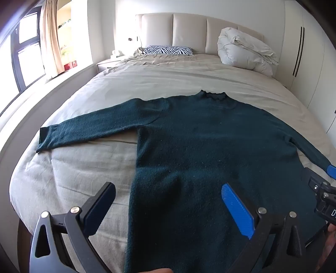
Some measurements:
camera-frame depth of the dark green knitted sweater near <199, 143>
It's 281 mm away.

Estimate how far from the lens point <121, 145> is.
Around 272 mm.

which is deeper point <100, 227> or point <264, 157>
Point <264, 157> lies farther out.

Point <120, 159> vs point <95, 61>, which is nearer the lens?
Point <120, 159> is nearer the lens.

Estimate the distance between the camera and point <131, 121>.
It's 320 mm away.

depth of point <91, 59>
Somewhere near 1425 mm.

